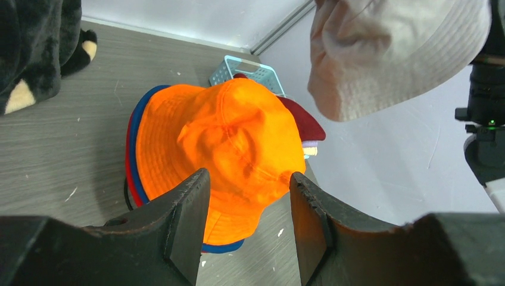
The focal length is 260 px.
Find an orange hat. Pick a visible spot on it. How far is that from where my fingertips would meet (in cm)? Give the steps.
Where the fingertips would meet: pixel (248, 175), depth ≈ 14.9 cm
Orange hat: pixel (220, 128), depth ≈ 28.1 cm
Forward = object depth − fingertip depth = 28.1 − 14.9 = 13.2 cm
Right of the fingertips ≈ -3.3 cm
Down from the fingertips ≈ -3.5 cm
Total distance = √(forward² + right² + down²) = √(13.2² + (-3.3)² + (-3.5)²) = 14.0 cm
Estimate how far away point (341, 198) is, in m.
0.849
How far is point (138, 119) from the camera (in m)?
0.344
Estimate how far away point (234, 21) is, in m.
0.739
